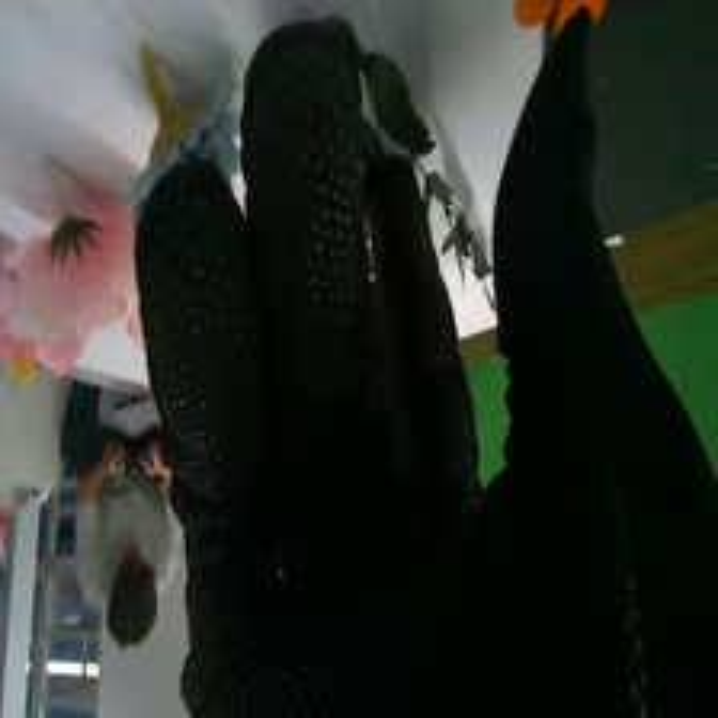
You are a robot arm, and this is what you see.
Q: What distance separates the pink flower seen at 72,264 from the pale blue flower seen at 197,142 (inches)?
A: Measured in 3D, the distance from the pink flower seen at 72,264 to the pale blue flower seen at 197,142 is 2.7 inches.
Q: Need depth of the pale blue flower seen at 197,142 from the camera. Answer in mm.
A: The depth of the pale blue flower seen at 197,142 is 96 millimeters.
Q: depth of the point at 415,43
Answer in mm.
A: Relative to the camera, the point at 415,43 sits at a depth of 106 millimeters.
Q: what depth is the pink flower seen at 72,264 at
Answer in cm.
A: Relative to the camera, the pink flower seen at 72,264 sits at a depth of 12.7 centimeters.
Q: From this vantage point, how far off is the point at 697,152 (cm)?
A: The estimated depth of the point at 697,152 from the camera is 15.7 centimeters.
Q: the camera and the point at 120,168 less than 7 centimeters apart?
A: Nope
